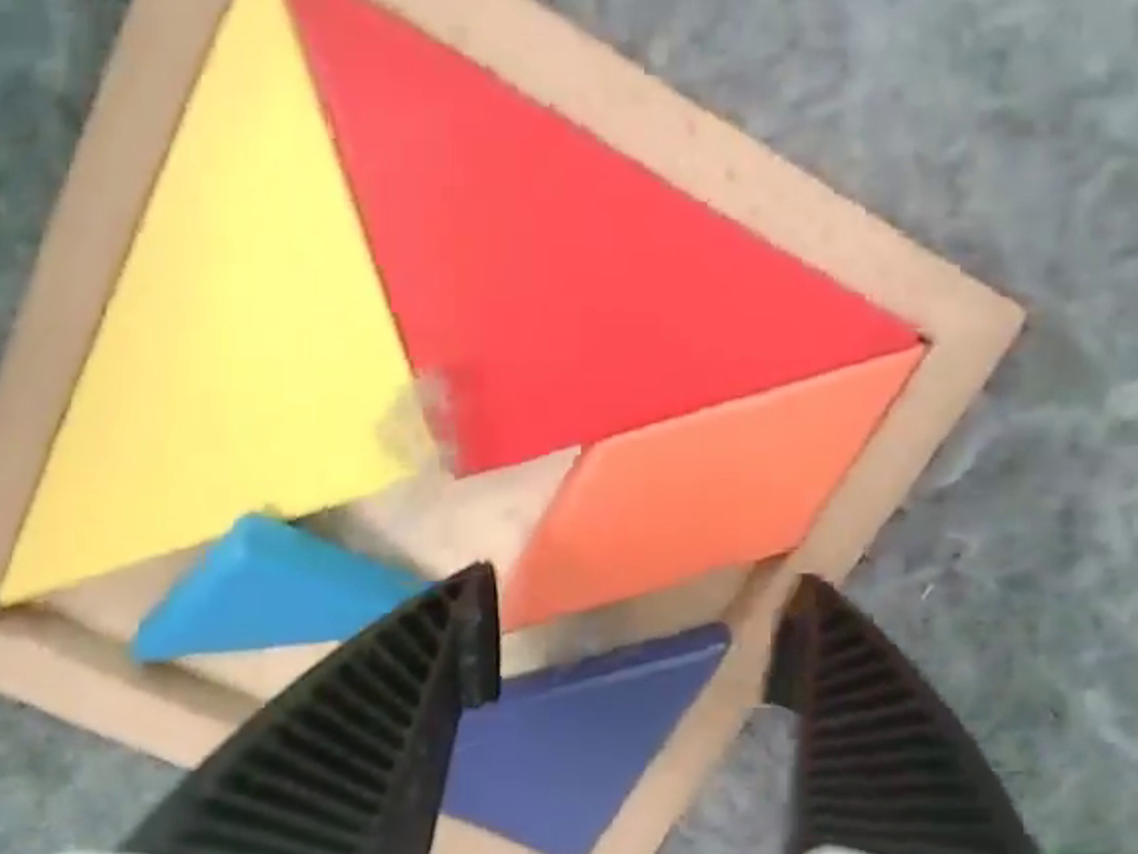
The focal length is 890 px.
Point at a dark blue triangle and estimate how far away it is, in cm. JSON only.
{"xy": [569, 740], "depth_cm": 15.5}
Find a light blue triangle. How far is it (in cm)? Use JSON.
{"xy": [263, 584], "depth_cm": 13.7}
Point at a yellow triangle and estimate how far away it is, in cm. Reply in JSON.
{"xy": [236, 358], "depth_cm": 13.1}
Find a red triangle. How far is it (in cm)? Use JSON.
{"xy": [569, 257], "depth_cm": 12.9}
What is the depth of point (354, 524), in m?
0.146
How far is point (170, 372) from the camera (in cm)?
13.2
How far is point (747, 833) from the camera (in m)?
0.169
